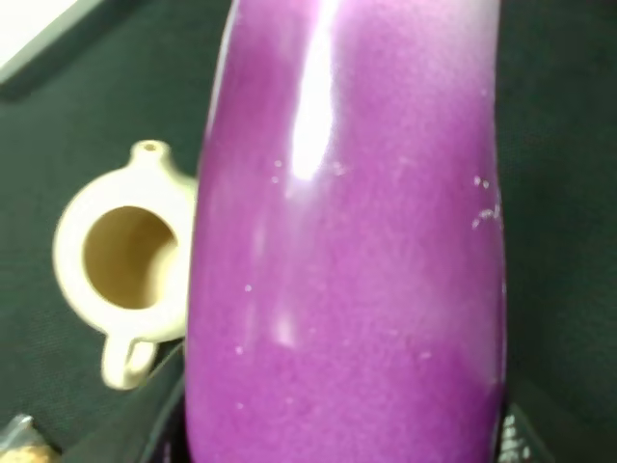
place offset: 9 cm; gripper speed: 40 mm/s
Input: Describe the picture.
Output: A shiny purple eggplant fills the middle of a close-up view, with a small cream teapot partly behind it on a dark surface.
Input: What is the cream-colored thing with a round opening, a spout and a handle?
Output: It is a small teapot with no lid on it.
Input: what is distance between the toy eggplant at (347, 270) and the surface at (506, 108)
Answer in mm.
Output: 273
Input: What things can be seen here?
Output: There is a glossy purple eggplant, a small cream teapot without a lid, a white object in a corner, and part of a small object at the lower left, all on a dark surface.
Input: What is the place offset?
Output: The place offset is 9 cm.
